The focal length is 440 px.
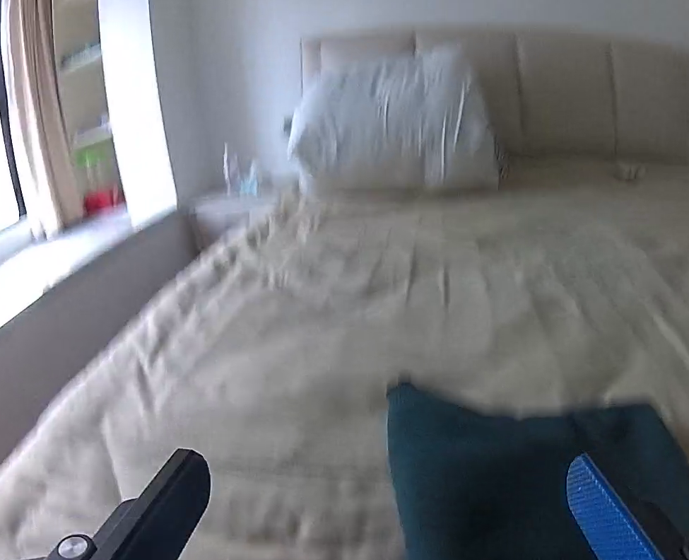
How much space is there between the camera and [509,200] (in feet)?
3.897

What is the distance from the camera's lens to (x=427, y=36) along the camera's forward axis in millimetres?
1732

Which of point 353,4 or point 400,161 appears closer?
point 400,161

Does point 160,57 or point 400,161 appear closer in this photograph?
point 400,161

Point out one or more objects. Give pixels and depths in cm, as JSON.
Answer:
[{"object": "teal garment", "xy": [514, 553], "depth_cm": 24.9}, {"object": "bed", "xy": [331, 312], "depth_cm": 67.6}]

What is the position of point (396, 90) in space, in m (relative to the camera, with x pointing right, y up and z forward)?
(0.144, 0.579, 1.243)

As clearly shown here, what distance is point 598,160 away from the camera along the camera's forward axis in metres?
1.686

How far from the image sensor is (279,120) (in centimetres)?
210.4

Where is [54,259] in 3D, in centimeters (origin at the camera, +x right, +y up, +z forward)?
(-128.5, 12.7, 163.3)

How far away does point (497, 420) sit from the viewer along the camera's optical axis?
0.388 meters

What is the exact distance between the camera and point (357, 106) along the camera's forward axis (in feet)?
4.075

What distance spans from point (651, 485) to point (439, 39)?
6.324 ft

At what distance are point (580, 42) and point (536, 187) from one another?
0.965 m

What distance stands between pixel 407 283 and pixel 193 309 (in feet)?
1.260

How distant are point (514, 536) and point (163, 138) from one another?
6.664 feet

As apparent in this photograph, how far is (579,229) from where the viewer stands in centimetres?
92.1

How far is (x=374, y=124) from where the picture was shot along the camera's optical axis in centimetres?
122.2

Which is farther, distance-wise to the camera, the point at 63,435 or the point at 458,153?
the point at 458,153
